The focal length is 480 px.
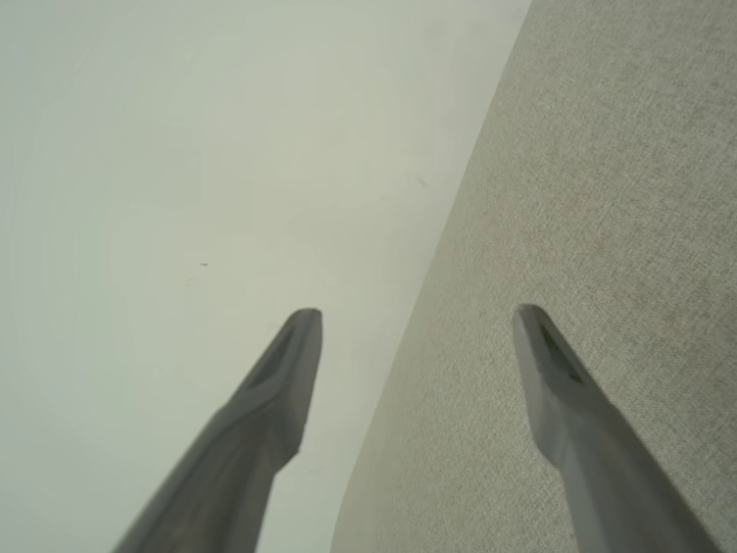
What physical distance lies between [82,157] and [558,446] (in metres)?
0.684

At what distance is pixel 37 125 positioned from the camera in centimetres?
60.8

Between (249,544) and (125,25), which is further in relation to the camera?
(125,25)

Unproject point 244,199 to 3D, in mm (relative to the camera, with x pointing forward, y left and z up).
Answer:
(644, 153, 97)

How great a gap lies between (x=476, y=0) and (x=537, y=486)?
49.8 centimetres

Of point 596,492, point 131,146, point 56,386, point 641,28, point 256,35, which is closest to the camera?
point 596,492

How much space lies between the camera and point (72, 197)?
25.63 inches

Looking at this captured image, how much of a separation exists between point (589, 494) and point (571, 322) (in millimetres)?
153

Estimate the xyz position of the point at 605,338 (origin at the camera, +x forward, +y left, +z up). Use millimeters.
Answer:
(181, -97, -25)

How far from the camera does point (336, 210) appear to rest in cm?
64.4

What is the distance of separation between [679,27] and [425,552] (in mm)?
326

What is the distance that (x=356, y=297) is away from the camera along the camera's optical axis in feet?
2.339

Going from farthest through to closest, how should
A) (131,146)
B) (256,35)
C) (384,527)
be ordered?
1. (131,146)
2. (256,35)
3. (384,527)

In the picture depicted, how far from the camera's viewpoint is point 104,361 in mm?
791

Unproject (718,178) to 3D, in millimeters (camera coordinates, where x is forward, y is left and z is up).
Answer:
(143, -115, 33)

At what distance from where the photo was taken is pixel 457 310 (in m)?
0.347

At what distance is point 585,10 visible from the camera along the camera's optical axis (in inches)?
10.05

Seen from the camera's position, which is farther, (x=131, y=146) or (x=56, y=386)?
(x=56, y=386)

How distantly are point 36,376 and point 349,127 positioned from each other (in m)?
0.644

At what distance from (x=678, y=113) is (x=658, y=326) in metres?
0.080

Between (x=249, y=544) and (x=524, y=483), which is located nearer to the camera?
(x=249, y=544)

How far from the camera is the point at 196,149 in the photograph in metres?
0.615

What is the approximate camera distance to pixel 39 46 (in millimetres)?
566
